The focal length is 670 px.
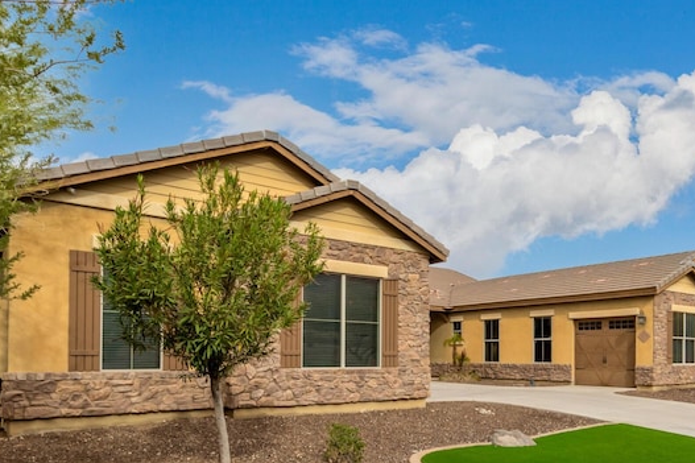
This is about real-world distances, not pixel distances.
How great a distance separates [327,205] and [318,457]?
556 cm

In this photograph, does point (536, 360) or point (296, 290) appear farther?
point (536, 360)

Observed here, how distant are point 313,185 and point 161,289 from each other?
8.22 metres

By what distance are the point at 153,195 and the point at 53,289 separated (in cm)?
255

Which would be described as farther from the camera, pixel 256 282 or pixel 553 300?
pixel 553 300

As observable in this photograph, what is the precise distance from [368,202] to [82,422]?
6.74 m

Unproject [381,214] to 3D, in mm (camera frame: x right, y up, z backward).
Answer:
(723, 360, -14100)

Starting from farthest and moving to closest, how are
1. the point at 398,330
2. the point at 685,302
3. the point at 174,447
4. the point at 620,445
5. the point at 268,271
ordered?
1. the point at 685,302
2. the point at 398,330
3. the point at 620,445
4. the point at 174,447
5. the point at 268,271

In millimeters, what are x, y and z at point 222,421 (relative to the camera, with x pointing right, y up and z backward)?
(-1519, -2303, -8107)

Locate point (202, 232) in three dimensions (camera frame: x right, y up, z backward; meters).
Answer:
(-1.58, -0.02, -7.30)

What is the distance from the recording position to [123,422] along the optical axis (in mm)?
11215

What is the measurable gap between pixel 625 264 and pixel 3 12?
941 inches

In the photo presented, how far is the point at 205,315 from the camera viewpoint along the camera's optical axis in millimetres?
7366

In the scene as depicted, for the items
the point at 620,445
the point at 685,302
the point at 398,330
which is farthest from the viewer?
the point at 685,302

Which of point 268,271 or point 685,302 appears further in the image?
point 685,302

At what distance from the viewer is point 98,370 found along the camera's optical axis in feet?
36.4

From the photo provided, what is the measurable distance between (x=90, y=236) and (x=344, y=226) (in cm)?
493

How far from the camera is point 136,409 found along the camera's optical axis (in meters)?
11.3

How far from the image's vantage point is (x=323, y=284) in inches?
523

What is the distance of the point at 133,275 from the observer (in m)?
7.20

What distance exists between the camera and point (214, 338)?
290 inches

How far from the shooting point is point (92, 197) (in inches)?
455

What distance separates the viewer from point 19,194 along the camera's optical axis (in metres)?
8.70
